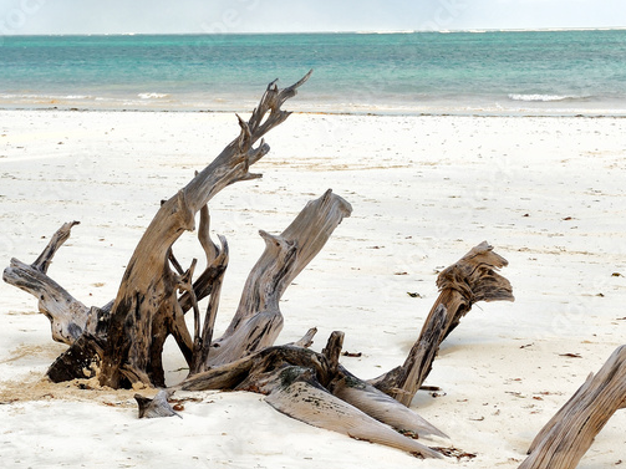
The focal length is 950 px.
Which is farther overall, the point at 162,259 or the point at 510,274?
the point at 510,274

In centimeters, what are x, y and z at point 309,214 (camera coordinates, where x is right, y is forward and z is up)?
(-2, 513, 11)

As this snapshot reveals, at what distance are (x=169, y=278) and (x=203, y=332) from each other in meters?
0.38

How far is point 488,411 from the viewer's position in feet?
15.3

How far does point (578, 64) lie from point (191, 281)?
4835cm

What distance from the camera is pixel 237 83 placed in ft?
125

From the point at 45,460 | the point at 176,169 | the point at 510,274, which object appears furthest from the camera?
the point at 176,169

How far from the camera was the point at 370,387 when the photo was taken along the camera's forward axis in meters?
4.42

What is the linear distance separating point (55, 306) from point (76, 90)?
3235 centimetres

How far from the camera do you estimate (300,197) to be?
36.9 ft

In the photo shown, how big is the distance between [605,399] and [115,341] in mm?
2300

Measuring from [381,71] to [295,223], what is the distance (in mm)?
40644

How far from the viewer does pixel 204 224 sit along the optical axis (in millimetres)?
4727

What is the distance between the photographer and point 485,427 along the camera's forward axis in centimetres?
444

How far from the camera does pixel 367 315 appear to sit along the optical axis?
6.35m

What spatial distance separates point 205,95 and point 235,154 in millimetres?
28839

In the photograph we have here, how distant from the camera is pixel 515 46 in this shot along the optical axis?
79.9 metres

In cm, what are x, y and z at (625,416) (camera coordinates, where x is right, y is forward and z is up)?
(151, 458, -88)

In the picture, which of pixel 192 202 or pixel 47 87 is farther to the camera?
pixel 47 87

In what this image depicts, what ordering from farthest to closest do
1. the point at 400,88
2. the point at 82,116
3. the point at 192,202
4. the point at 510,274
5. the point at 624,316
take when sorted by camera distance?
the point at 400,88, the point at 82,116, the point at 510,274, the point at 624,316, the point at 192,202

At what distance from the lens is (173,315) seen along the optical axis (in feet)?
15.2

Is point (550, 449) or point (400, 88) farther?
point (400, 88)

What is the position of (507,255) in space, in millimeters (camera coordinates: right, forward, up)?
(1671, 8211, -184)
